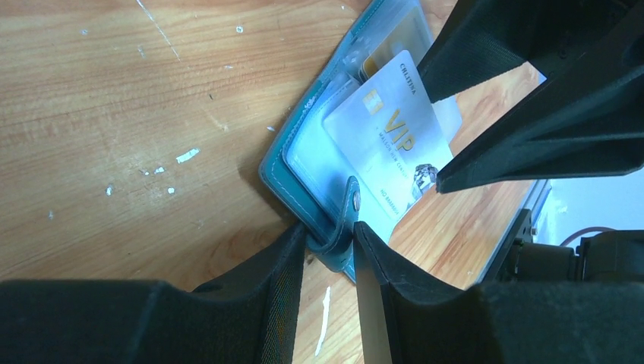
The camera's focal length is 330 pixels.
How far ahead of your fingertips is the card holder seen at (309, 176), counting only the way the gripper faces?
The remaining forward travel before the fingers are even with the card holder seen at (309, 176) is 1.2 centimetres.
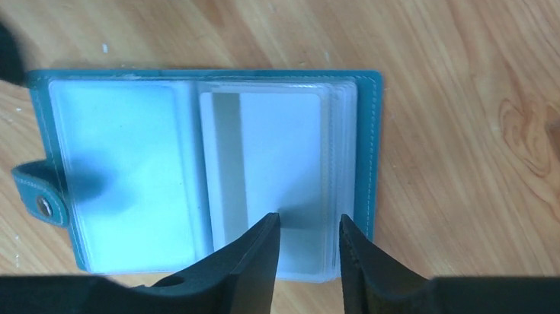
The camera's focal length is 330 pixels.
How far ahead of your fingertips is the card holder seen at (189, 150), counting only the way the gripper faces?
The remaining forward travel before the fingers are even with the card holder seen at (189, 150) is 2.3 centimetres.
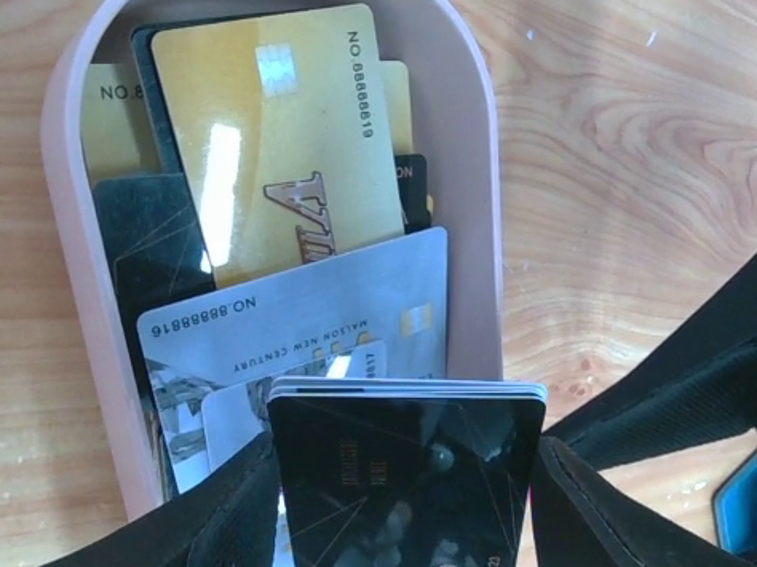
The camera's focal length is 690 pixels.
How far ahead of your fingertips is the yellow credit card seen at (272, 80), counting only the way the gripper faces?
The remaining forward travel before the fingers are even with the yellow credit card seen at (272, 80) is 6.4 centimetres.
